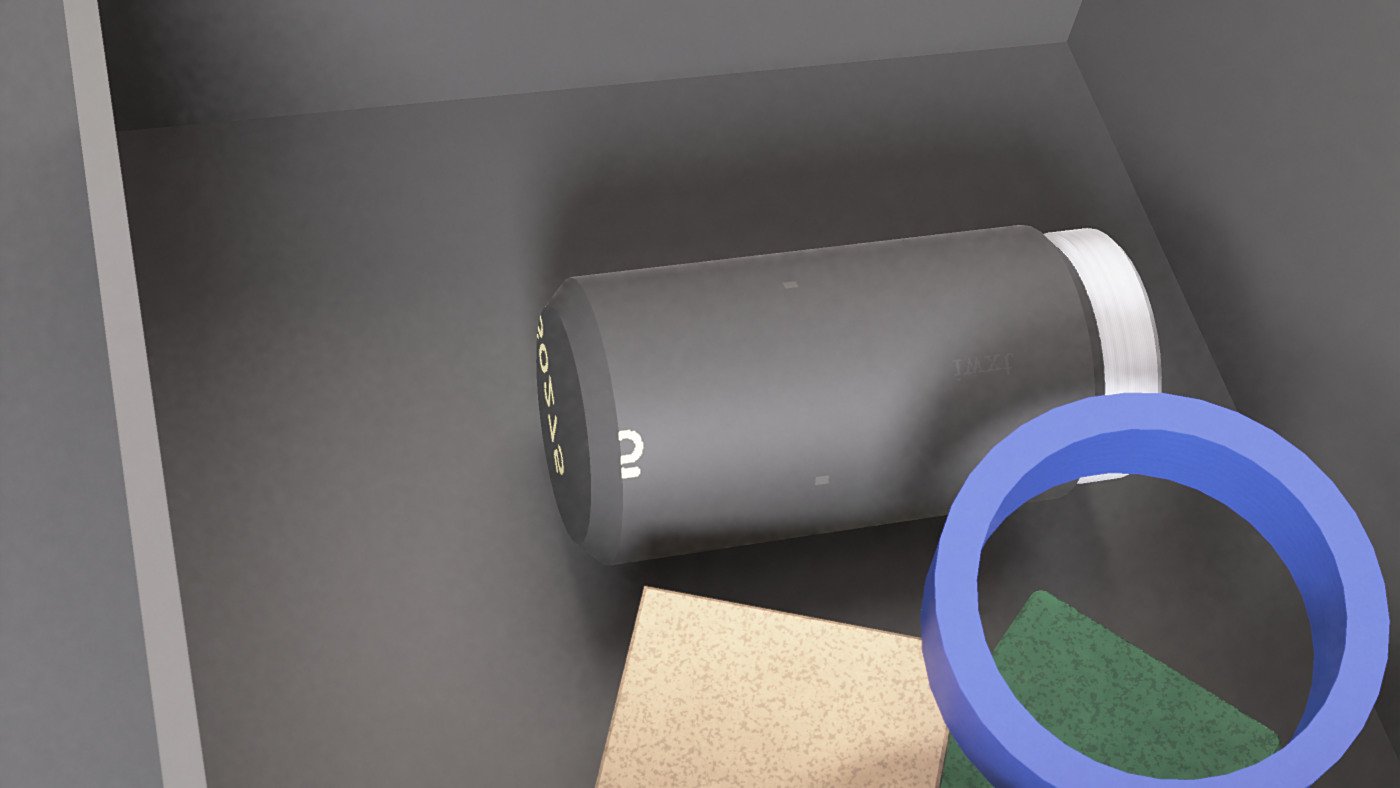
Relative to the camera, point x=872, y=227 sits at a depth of 63.0 cm.
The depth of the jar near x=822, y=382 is 51.4 cm.
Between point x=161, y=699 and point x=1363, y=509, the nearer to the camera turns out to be point x=161, y=699.
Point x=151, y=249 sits 59.1 cm from the camera.
